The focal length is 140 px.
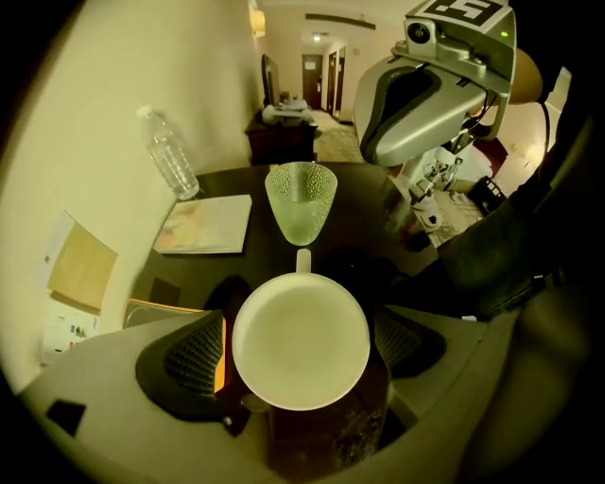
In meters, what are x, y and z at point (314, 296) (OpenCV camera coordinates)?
(0.012, 0.041, 0.100)

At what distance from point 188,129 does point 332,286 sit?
1.822ft

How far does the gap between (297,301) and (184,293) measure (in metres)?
0.18

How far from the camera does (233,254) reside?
0.672ft

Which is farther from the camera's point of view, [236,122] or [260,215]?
[236,122]

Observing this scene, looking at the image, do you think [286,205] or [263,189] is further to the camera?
[263,189]

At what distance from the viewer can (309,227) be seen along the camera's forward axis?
6.50 inches

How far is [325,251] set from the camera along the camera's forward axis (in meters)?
0.20

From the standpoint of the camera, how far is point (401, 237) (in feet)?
0.71

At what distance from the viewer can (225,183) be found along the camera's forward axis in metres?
0.30

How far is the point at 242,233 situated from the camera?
213 mm

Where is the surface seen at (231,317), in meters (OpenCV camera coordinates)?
(-0.084, 0.096, 0.157)

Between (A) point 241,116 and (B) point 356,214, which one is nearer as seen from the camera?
(B) point 356,214

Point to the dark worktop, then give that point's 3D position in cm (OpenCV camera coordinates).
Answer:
[365, 213], at (12.4, -5.0, 24.6)

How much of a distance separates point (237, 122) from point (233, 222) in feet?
2.89

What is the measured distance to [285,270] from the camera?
192 millimetres

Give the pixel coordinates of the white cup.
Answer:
(301, 326)

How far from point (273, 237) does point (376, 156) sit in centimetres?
17.8

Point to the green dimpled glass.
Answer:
(301, 202)

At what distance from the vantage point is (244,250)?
21.0 cm
